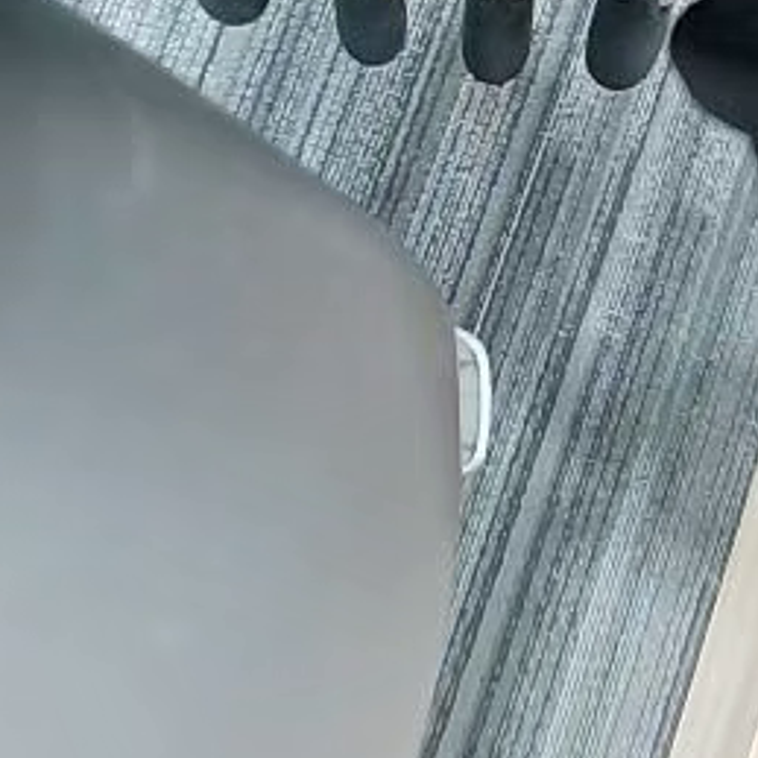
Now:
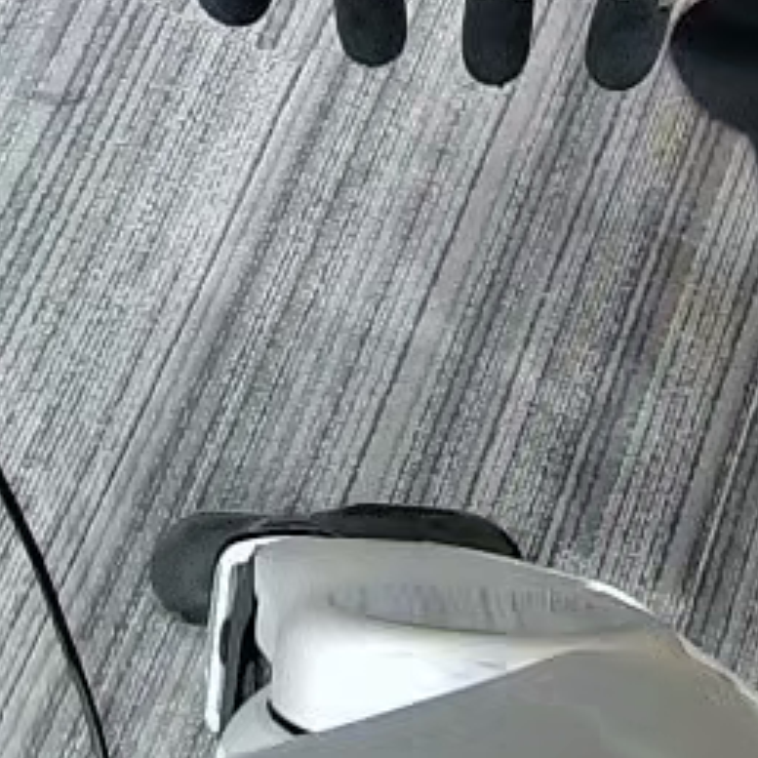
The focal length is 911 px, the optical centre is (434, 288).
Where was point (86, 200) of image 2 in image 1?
out of view
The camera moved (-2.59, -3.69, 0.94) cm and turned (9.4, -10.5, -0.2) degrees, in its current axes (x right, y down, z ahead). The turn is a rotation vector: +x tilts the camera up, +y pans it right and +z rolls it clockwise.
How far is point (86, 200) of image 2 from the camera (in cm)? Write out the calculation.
In image 1: out of view, so can't triangulate
Estimated depth ≈ 48.5 cm
